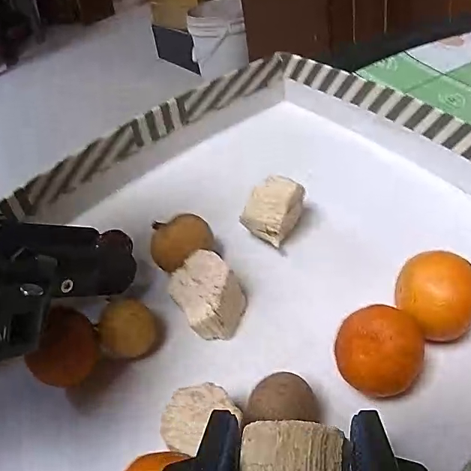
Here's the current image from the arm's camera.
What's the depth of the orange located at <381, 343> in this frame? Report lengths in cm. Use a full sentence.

The orange located at <381, 343> appears at a camera distance of 14.5cm.

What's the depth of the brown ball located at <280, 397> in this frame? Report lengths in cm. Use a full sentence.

The brown ball located at <280, 397> appears at a camera distance of 14.3cm.

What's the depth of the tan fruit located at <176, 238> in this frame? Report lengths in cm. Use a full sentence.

The tan fruit located at <176, 238> appears at a camera distance of 18.4cm.

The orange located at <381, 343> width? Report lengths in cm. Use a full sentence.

The orange located at <381, 343> is roughly 3.0cm across.

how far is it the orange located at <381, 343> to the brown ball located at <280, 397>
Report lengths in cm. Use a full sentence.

The actual distance between the orange located at <381, 343> and the brown ball located at <280, 397> is close to 3.6cm.

